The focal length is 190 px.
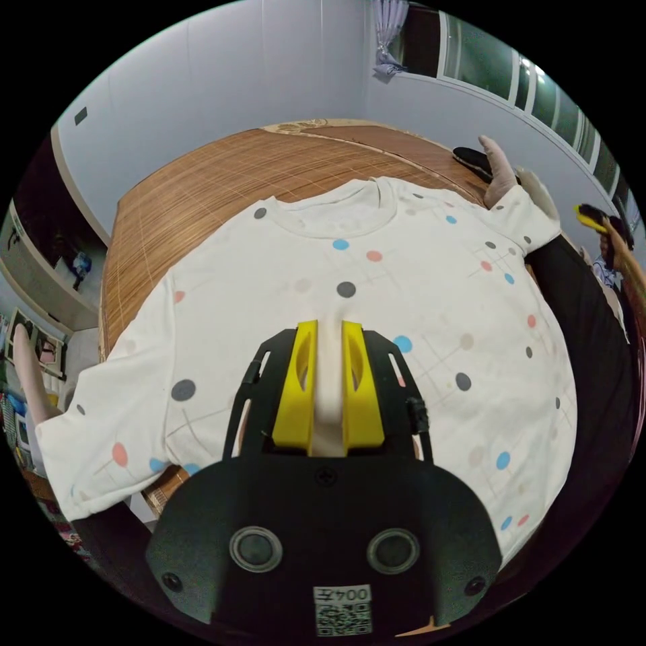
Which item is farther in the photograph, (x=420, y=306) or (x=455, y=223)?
(x=455, y=223)

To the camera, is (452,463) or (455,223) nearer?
(452,463)

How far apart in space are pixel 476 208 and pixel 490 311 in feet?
1.108

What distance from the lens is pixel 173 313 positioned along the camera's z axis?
0.622 feet

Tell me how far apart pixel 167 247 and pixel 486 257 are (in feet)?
1.857

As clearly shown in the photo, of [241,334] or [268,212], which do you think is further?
[268,212]

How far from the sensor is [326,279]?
21.6 centimetres

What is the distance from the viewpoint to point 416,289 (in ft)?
0.703

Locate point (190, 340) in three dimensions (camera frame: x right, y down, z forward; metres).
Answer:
(-0.151, 0.013, 0.176)

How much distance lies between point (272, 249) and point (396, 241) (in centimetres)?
17.6

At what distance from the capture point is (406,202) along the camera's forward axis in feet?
0.990

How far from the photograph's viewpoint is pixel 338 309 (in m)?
0.197

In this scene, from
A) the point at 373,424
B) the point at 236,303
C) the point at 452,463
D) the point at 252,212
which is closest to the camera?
the point at 373,424

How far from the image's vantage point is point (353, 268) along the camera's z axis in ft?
0.741

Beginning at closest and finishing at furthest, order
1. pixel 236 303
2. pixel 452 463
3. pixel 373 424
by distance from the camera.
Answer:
pixel 373 424 < pixel 452 463 < pixel 236 303

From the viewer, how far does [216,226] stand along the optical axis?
27.1 centimetres

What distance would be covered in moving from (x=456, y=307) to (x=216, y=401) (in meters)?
0.282

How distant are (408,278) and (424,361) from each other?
4.23 inches

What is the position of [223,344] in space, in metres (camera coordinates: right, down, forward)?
(-0.107, 0.016, 0.176)

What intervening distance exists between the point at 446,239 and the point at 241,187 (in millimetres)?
440

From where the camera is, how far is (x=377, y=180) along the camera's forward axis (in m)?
0.313

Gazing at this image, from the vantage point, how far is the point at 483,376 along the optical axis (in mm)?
165

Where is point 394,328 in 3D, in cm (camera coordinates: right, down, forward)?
(6.9, 0.0, 19.0)
